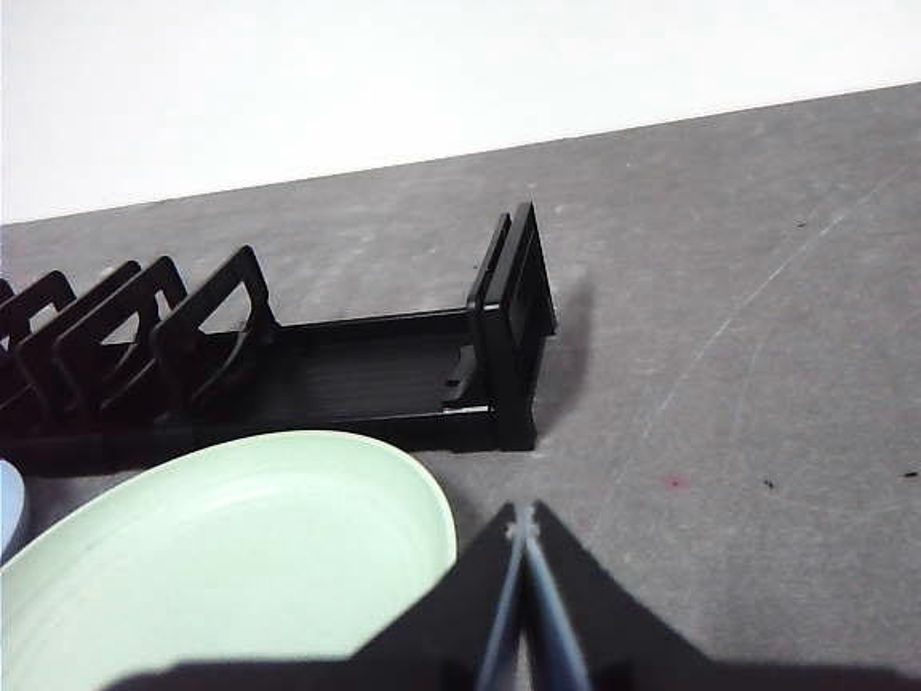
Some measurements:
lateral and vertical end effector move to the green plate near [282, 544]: 10.7cm left; 11.1cm down
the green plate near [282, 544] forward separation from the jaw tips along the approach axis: 15.7cm
